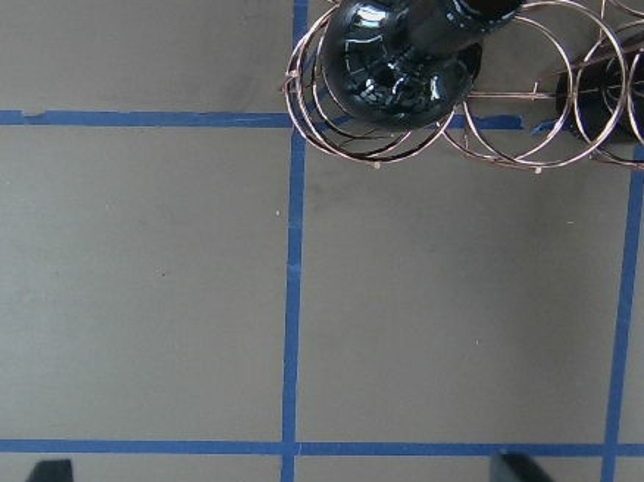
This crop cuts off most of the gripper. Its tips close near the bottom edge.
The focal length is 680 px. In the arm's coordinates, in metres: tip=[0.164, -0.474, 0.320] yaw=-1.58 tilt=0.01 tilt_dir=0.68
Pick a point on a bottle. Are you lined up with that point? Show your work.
Bottle: pixel (402, 46)
Where the gripper would land: (248, 262)
Error right in the picture ≈ 0.059 m
Error up in the picture ≈ 0.118 m
Picture right, in the arm's axes = (cos(yaw), sin(yaw)) = (cos(-1.58), sin(-1.58)) = (-0.009, -1.000)
Picture up, in the arm's axes = (-sin(yaw), cos(yaw)) = (1.000, -0.009)
Move = error right × picture right + error up × picture up = 0.059 × (-0.009, -1.000) + 0.118 × (1.000, -0.009) = (0.117, -0.060) m
New position = tip + move = (0.164, -0.474) + (0.117, -0.060) = (0.281, -0.534) m
Distance to move = √(0.117² + (-0.060)²) = 0.131 m
Lined up (within 0.02 m)? 0.131 ≥ 0.02, so no
